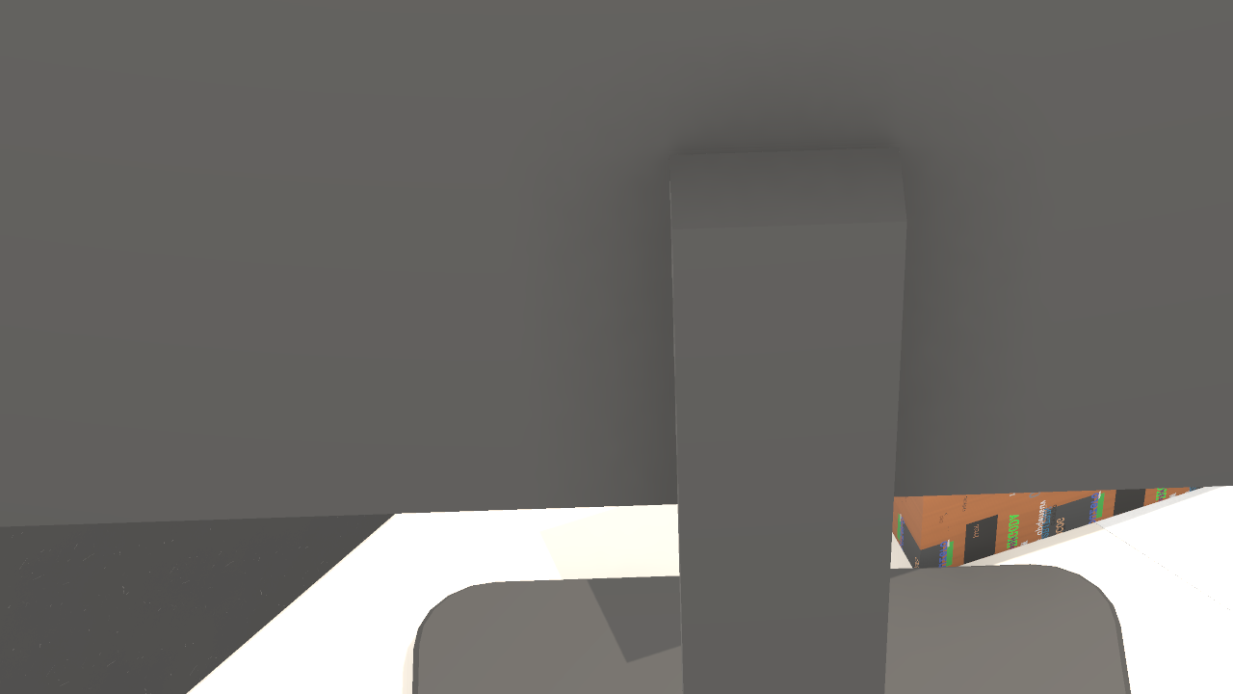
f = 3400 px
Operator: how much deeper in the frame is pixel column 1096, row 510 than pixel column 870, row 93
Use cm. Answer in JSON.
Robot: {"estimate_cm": 28.7}
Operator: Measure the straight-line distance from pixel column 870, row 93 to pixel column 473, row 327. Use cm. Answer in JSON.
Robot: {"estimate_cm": 12.4}
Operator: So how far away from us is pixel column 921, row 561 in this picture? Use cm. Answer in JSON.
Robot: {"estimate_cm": 107.3}
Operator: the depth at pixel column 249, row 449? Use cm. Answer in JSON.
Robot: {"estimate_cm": 89.1}
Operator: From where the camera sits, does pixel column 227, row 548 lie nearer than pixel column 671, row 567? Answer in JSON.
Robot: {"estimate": false}
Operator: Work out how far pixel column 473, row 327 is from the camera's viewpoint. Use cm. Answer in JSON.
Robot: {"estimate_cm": 85.8}
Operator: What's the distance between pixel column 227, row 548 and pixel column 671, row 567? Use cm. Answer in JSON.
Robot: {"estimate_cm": 43.3}
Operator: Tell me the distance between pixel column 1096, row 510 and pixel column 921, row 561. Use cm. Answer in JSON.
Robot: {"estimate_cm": 6.2}
